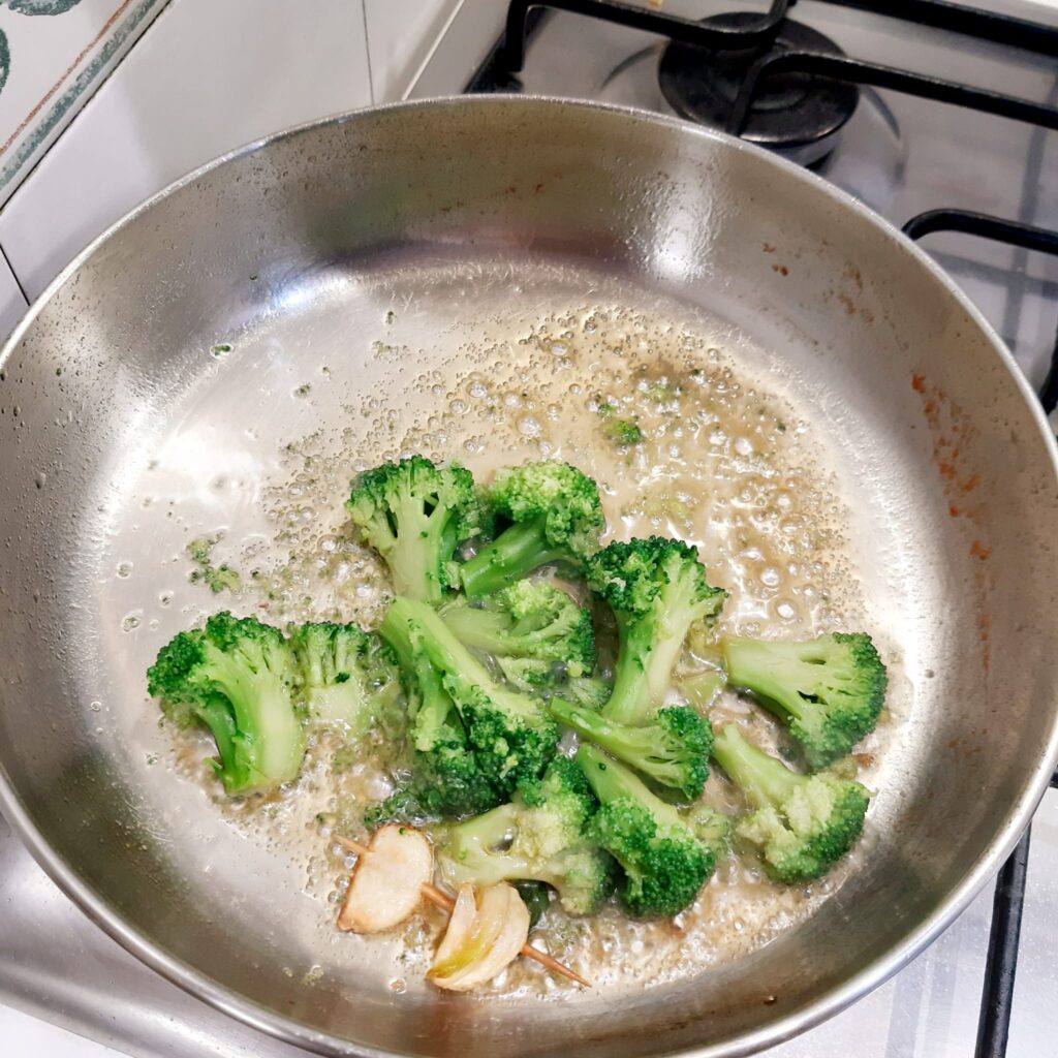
| the browned garlic slice @ (387, 880) observed depth | 34.6 centimeters. |
| spatial distance the broccoli floret @ (432, 745) to the wooden toothpick @ (449, 904) | 3.5 centimeters. |
| lens-to-black burner cap distance | 46.0 centimeters. |
| depth at the broccoli floret @ (432, 745) | 34.9 centimeters. |
| which nearer the spot at (301, 578) or the spot at (22, 31) | The spot at (22, 31). |
| the wooden toothpick vs the spot at (221, 446) nearer camera | The wooden toothpick. |
| the spot at (301, 578) → the black burner cap @ (777, 96) length | 20.4 centimeters. |
